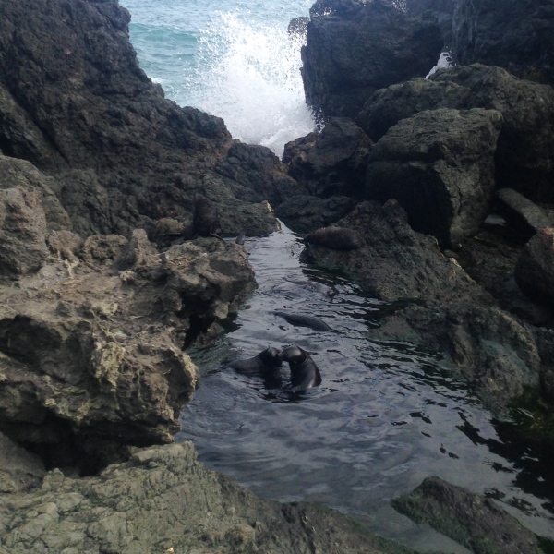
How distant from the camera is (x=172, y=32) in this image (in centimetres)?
4072

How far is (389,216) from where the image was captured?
38.8ft

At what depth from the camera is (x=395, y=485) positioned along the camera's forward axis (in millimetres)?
5250

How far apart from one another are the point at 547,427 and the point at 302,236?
8.12m

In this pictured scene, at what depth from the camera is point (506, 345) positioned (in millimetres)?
7500

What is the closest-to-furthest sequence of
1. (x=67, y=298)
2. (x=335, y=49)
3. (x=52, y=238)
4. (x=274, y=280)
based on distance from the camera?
1. (x=67, y=298)
2. (x=52, y=238)
3. (x=274, y=280)
4. (x=335, y=49)

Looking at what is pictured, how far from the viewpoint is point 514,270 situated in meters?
9.59

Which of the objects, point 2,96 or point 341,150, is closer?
point 2,96

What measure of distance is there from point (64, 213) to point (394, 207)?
6.12 m

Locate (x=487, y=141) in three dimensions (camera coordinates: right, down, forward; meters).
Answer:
(3.73, -2.40, 11.66)

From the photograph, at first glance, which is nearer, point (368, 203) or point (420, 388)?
point (420, 388)

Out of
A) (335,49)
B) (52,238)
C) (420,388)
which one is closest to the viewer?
(52,238)

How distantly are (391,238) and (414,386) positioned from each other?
474 cm

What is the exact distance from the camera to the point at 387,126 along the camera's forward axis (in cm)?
1422

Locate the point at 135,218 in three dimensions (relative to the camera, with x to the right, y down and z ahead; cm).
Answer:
(-261, -108, 1210)

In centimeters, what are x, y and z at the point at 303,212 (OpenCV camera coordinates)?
(59, -145, 1480)

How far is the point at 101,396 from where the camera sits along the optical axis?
395cm

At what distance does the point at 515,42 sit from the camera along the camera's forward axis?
1495cm

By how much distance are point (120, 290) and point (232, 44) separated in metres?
34.6

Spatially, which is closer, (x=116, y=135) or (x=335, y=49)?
(x=116, y=135)

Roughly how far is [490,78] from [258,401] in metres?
8.77

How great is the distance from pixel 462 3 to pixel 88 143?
35.8 feet

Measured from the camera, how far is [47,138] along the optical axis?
43.8ft
